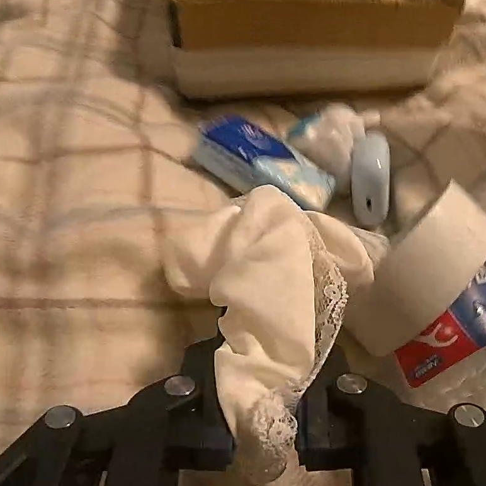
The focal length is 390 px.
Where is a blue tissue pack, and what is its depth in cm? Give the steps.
Location: (248, 158)
Edge pixels: (201, 130), (325, 206)
Size in the image = sqrt((325 - 201)^2 + (206 - 130)^2) = 145 px
True size ≈ 7.5 cm
Depth = focal length * true size / size in the image = 390 * 7.5 / 145 = 20.2 cm
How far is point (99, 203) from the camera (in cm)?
15.2
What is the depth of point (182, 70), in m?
0.257
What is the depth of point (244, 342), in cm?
8.6
